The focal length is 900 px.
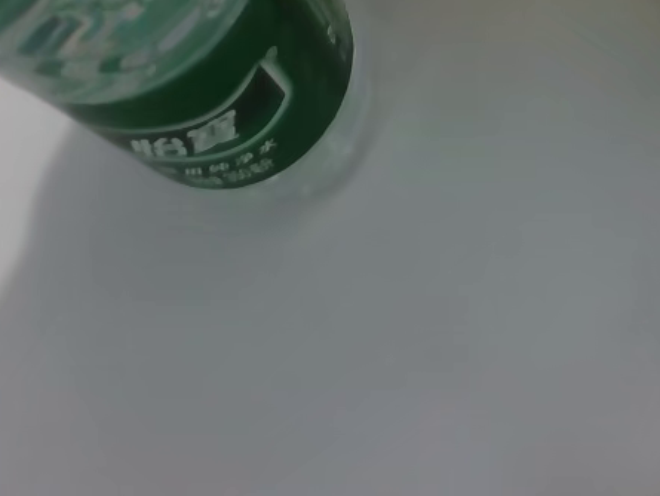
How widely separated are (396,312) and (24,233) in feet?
0.346

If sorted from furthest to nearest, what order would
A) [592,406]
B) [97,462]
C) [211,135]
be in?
1. [97,462]
2. [592,406]
3. [211,135]

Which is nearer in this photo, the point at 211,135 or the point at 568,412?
the point at 211,135

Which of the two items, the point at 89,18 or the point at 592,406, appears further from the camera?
the point at 592,406

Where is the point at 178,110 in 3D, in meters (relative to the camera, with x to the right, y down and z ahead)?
(-0.026, -0.024, 0.159)

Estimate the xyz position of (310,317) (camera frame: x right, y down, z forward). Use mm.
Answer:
(-5, 17, 220)

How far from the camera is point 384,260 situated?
0.713ft

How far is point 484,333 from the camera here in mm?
207

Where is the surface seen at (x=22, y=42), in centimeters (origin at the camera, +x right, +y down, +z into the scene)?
(-4.5, -3.0, 13.4)

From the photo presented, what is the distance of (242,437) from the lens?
0.218 metres

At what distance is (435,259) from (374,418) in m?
0.040

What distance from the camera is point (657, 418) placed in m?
0.193

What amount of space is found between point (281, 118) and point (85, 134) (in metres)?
0.089

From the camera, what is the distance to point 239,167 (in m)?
0.189

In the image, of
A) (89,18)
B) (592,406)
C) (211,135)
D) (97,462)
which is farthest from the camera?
(97,462)

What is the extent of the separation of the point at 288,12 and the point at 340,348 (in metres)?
0.086

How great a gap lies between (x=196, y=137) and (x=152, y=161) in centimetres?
1.9

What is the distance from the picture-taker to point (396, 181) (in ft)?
0.724

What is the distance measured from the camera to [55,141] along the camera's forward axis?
0.820ft

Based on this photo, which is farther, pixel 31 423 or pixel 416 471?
pixel 31 423

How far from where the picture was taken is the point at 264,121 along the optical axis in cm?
17.6

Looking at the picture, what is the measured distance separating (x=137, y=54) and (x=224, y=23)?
0.015 metres

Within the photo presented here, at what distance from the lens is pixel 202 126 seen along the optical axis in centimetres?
16.7
